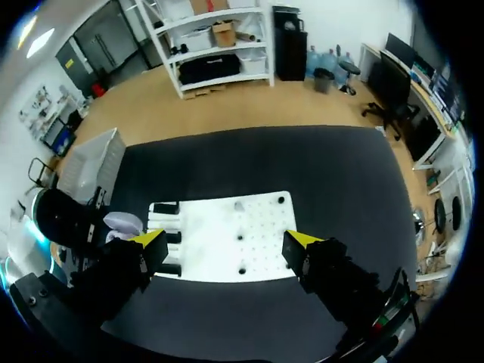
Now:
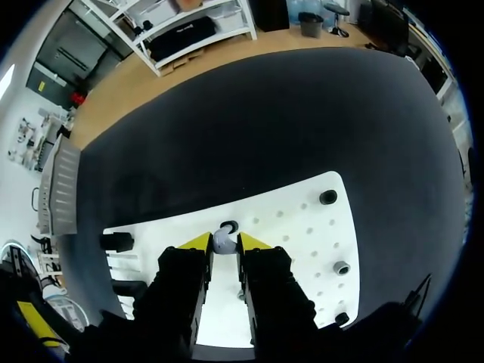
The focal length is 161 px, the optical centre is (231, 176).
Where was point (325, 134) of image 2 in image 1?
[287, 175]
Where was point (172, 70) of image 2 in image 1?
[194, 97]
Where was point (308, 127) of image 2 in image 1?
[280, 171]
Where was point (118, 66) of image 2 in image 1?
[144, 73]
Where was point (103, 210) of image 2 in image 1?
[151, 192]
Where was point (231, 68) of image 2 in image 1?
[250, 131]
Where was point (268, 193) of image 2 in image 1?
[256, 195]
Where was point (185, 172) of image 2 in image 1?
[219, 181]
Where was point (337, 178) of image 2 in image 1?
[287, 194]
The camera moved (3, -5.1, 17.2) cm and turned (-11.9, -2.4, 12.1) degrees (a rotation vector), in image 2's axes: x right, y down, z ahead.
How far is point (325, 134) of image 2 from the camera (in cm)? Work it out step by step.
Match in image 1: (287, 175)
Lens distortion: too large to triangulate
Depth ≈ 12.7 cm
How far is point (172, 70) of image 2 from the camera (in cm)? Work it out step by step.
Match in image 1: (194, 97)
Lens distortion: too large to triangulate
Depth ≈ 138.3 cm
